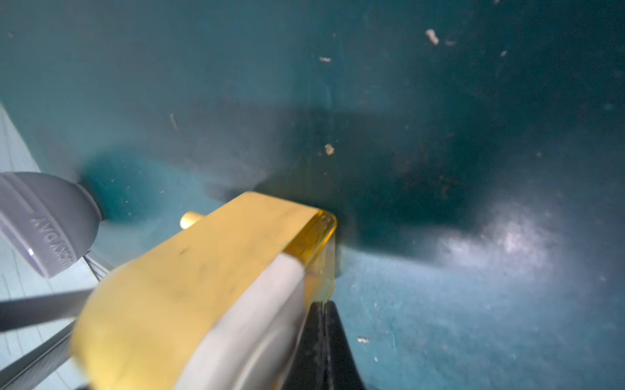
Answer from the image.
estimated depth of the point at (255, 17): 8.9 cm
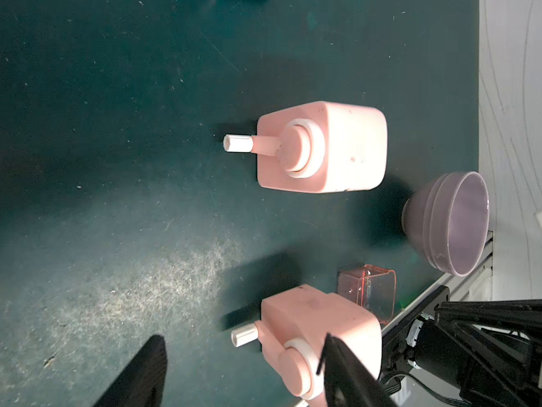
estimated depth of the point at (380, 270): 34.9 cm
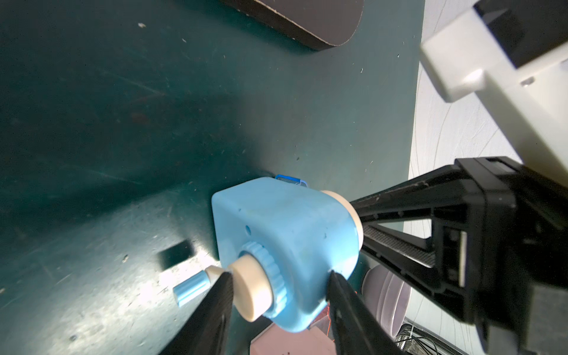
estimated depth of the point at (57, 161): 8.2 cm
